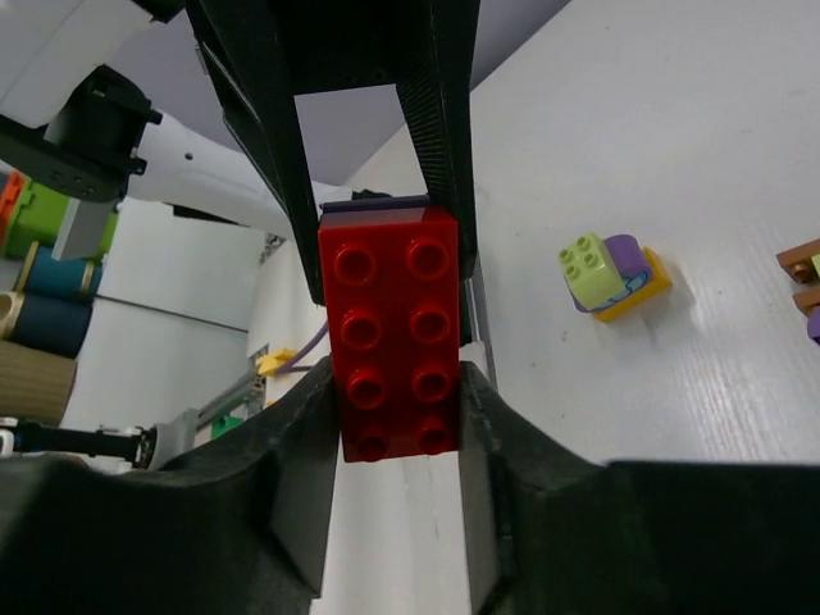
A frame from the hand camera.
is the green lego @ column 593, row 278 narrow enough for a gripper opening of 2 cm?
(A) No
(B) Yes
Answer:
(A)
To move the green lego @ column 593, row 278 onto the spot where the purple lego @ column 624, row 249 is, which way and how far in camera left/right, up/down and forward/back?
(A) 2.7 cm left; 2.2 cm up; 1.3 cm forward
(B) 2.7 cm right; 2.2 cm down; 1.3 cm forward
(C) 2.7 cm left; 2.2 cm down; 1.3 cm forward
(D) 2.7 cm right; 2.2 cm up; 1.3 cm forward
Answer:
(D)
